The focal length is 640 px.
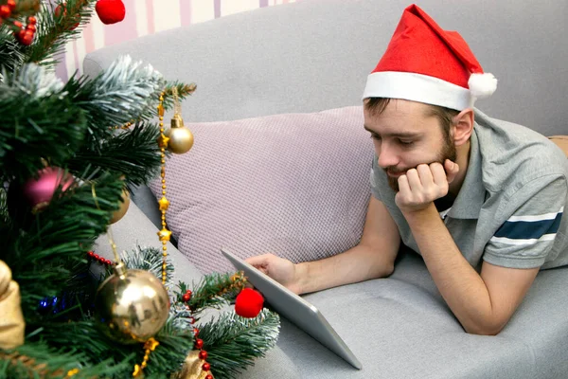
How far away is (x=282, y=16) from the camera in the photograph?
5.71ft

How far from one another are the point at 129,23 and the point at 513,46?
121cm

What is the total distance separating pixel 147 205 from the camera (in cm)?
148

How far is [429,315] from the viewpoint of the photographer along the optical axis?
1.32 m

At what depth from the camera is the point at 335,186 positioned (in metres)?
1.52

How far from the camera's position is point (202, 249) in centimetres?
137

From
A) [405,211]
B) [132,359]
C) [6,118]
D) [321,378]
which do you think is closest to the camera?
[6,118]

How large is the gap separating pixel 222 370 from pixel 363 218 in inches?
30.1

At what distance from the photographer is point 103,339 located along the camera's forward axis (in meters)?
0.67

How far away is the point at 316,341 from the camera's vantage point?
1208 millimetres

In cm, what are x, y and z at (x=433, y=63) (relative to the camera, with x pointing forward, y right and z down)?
(126, 29, -25)

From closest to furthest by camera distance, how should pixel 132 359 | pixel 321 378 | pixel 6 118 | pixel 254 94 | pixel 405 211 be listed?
pixel 6 118 → pixel 132 359 → pixel 321 378 → pixel 405 211 → pixel 254 94

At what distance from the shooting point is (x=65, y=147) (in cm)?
58

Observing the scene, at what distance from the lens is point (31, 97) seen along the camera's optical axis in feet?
1.81

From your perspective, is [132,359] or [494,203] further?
[494,203]

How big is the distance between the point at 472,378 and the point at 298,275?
43cm

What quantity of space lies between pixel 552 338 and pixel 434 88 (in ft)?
1.80

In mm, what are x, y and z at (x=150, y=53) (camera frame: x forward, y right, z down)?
(1548, -324, -329)

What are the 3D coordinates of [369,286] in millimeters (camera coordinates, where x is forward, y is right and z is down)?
(1496, 200, 227)

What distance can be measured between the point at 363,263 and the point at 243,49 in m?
0.63

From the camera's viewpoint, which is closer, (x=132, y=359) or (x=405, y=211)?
(x=132, y=359)

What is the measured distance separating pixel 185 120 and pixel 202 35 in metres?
0.23

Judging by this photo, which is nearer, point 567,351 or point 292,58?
point 567,351
